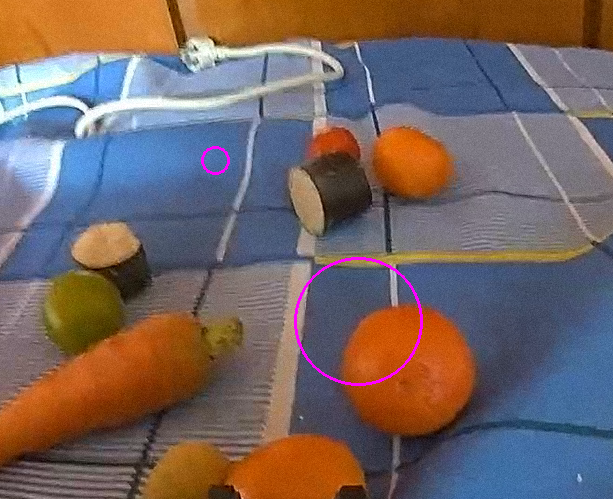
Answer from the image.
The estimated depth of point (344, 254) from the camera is 25 centimetres.
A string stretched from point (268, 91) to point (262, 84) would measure 2 centimetres.
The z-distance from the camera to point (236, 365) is 20 centimetres.
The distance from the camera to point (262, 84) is 42 centimetres.
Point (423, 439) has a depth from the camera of 16 centimetres.
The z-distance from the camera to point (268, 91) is 40 centimetres.
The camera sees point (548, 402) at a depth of 17 centimetres.
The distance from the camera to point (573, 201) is 27 centimetres.
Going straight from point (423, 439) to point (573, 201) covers 17 centimetres.
